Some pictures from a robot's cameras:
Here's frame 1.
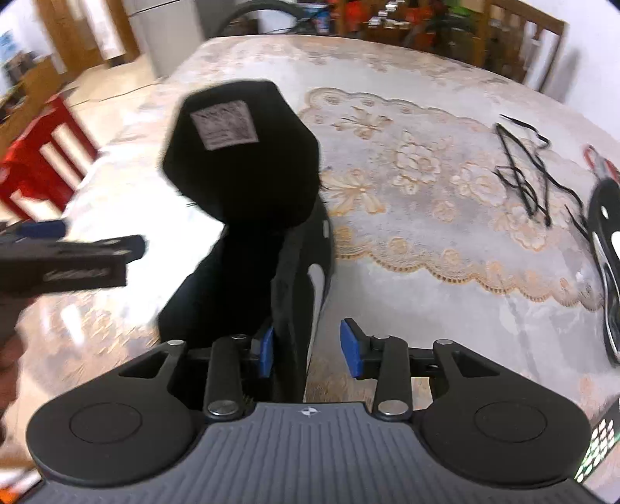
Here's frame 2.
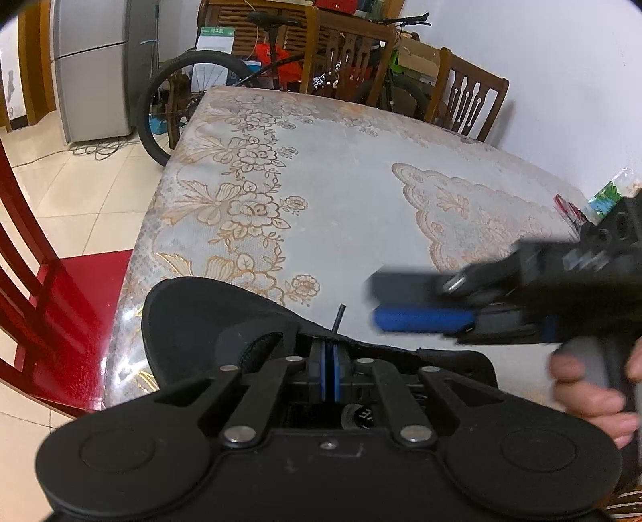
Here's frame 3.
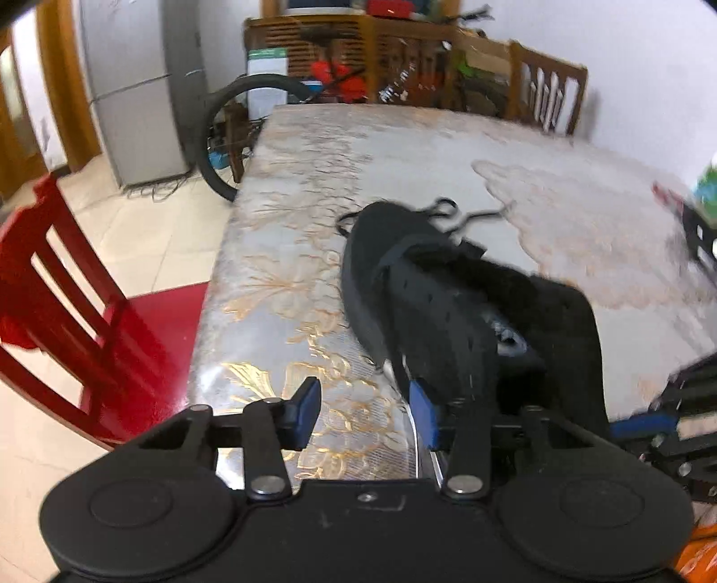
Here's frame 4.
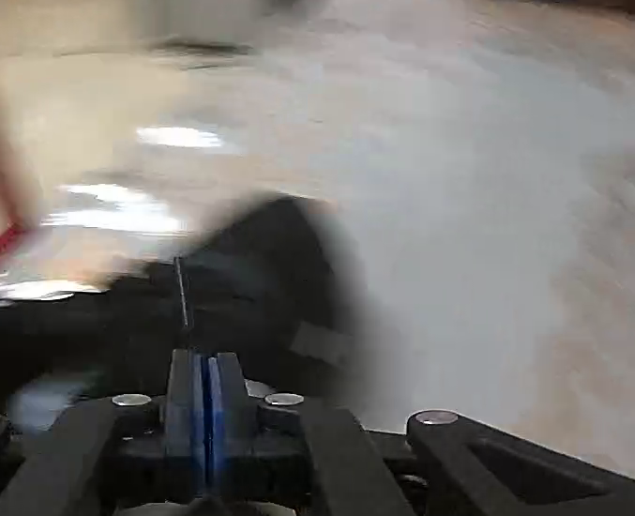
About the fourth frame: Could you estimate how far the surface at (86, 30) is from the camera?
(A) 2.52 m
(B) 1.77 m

(A)

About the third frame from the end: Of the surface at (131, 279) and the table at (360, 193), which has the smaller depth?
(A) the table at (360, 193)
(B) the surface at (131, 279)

(B)

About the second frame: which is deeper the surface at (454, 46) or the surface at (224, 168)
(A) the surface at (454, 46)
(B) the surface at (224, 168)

(A)

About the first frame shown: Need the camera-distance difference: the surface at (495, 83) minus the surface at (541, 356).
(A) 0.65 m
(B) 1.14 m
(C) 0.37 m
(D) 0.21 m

(D)

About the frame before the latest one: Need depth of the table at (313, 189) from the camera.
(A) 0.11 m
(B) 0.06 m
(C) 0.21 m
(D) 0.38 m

(D)

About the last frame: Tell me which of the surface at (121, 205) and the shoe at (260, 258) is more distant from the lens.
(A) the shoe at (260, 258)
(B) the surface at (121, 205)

(B)

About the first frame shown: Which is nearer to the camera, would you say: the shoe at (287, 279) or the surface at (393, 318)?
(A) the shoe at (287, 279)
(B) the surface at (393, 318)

(A)

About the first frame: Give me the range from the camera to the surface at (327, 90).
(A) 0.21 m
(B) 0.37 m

(B)

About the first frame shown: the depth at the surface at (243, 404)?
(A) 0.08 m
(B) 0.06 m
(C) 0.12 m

(B)

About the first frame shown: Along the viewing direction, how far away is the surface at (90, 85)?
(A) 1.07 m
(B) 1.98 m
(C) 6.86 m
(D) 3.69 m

(B)

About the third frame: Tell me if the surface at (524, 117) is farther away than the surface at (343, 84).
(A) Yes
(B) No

(B)

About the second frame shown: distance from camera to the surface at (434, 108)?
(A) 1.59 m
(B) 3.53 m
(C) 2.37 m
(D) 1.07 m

(D)

